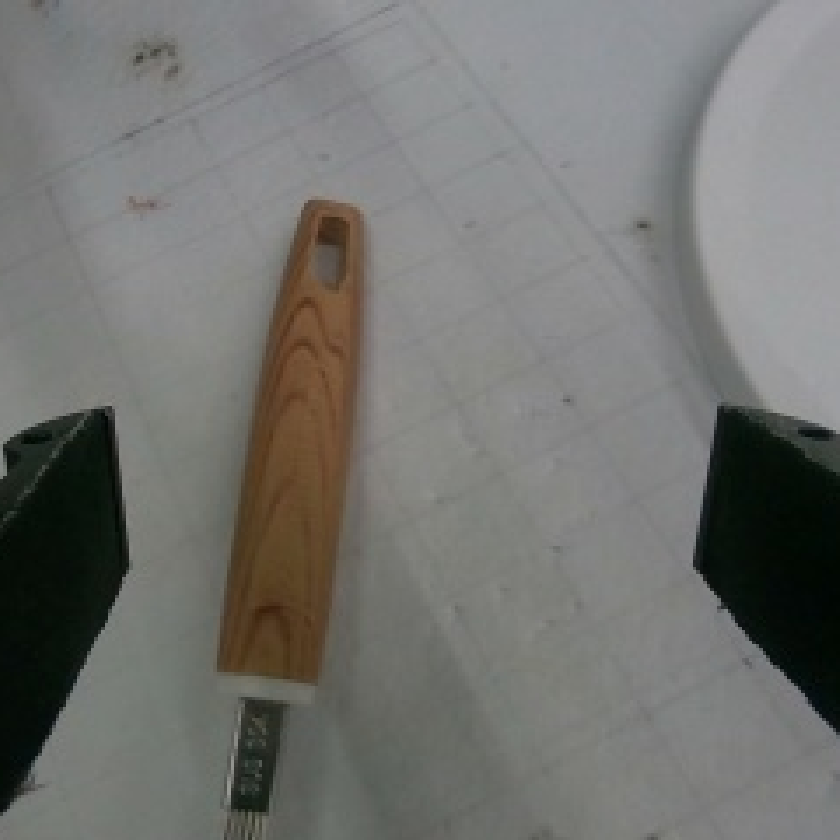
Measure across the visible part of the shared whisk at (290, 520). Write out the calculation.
Real size: about 2.1 cm
Edge pixels: (240, 513), (340, 527)
Size in the image = sqrt((340 - 240)^2 + (527 - 513)^2) = 101 px
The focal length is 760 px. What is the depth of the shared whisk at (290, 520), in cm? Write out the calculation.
Distance = focal length * real size / size in the image = 760 * 2.1 / 101 = 15.8 cm
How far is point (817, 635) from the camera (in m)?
0.08
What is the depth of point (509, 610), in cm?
16.2
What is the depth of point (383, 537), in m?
0.17
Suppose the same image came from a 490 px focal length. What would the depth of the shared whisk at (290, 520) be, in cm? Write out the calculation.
Distance = focal length * real size / size in the image = 490 * 2.1 / 101 = 10.2 cm
